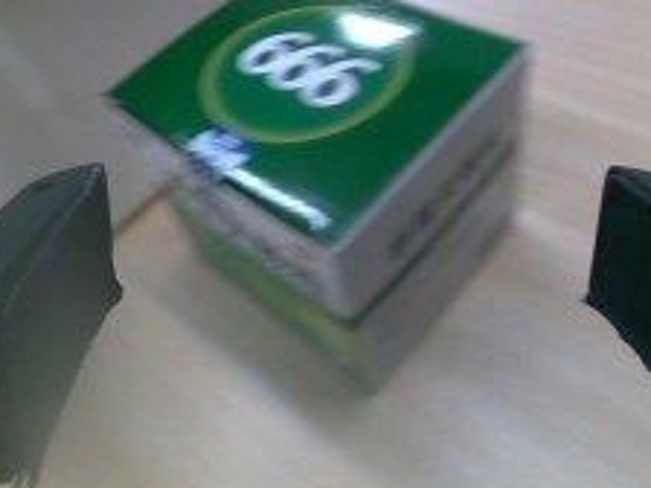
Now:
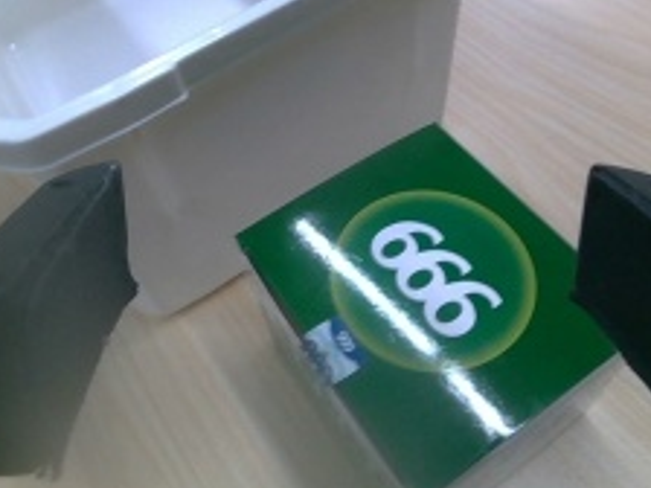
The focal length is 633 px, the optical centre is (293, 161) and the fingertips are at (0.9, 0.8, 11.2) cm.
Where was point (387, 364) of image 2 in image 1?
[274, 144]
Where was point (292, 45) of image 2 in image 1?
out of view
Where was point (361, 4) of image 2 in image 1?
out of view
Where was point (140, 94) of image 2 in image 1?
out of view
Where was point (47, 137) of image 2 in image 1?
out of view
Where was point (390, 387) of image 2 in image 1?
[279, 156]
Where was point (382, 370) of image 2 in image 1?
[270, 150]
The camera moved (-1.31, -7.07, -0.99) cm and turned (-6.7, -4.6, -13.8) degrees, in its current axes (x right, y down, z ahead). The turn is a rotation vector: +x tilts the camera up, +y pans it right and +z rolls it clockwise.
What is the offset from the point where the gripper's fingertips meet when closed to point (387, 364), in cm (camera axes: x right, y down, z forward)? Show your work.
Same point in image 1: (274, 144)
Lens distortion: small
Without the rotation = (274, 144) rotated by (6.7, 4.6, 13.8) degrees = (338, 72)
Shift in y = 72 - 364 = -292 px
Pixels from centre = 72 - 161 = -89 px
Depth = (focal length * move down - pixels from centre * move ahead) / shift = (633 * (-7.07) - (-89) * (-0.99)) / (-292) = (-4475.31 - 88.11) / (-292) = -4563.42 / (-292) = 15.6 cm
Right of the camera = (x - centre x) * depth / focal length = (387 - 293) * 15.6 / 633 = 2.3 cm
Down from the camera = (y - centre y) * depth / focal length = (364 - 161) * 15.6 / 633 = 5.0 cm
From the fingertips = (right, down, depth) - fingertips = (2.3, 5.0, 15.6) - (0.9, 0.8, 11.2) = (1.4, 4.2, 4.4) cm
If I closed now, would that point be between the fingertips? no
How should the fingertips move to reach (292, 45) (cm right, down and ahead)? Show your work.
Same point in image 1: out of view, so can't triangulate
Estimated depth ≈ 18.3 cm
Right of the camera = (x - centre x) * depth / focal length = (292 - 293) * 18.3 / 633 = 0.0 cm
Down from the camera = (y - centre y) * depth / focal length = (45 - 161) * 18.3 / 633 = -3.4 cm
From the fingertips = (right, down, depth) - fingertips = (0.0, -3.4, 18.3) - (0.9, 0.8, 11.2) = (-0.9, -4.2, 7.1) cm
If I closed now, would that point be between the fingertips? no
